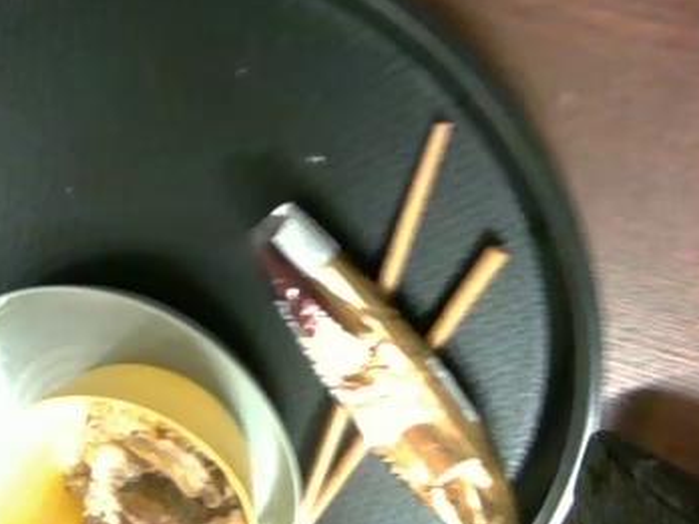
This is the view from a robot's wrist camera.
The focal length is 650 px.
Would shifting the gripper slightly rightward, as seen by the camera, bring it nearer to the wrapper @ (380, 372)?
Yes
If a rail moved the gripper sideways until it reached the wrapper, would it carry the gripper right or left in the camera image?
Right
